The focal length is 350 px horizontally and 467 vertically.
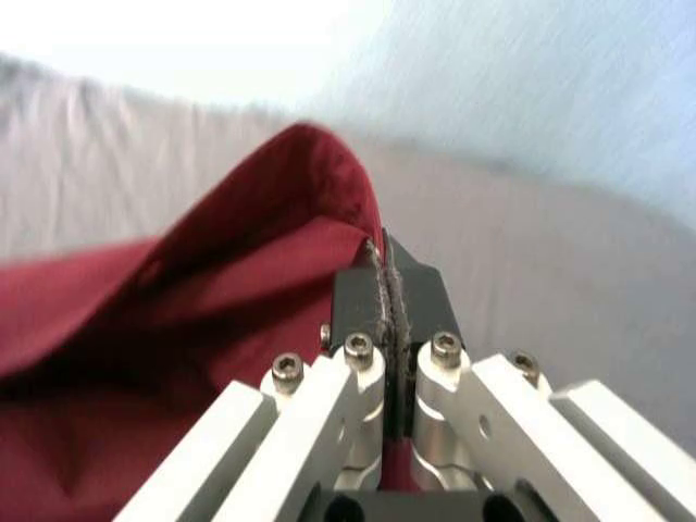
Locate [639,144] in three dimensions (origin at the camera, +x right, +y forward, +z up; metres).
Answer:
(0.236, 0.278, 0.070)

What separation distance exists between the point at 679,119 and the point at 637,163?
0.03m

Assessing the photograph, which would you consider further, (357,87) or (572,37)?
(357,87)

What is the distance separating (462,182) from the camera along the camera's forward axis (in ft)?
1.17

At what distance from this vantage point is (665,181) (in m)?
0.28

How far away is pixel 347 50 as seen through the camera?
13.50 inches

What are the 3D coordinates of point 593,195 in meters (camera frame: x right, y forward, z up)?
(0.224, 0.314, 0.045)

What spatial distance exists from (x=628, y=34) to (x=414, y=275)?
25.4 centimetres

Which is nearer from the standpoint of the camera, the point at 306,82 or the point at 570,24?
the point at 570,24

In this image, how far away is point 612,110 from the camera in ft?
0.90

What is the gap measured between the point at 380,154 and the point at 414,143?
38mm

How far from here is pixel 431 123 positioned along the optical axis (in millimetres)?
347

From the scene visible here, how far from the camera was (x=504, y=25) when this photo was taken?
0.28 metres

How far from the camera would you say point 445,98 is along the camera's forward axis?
0.33 meters

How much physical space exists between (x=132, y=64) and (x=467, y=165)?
0.43 meters

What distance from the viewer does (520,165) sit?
0.33 metres
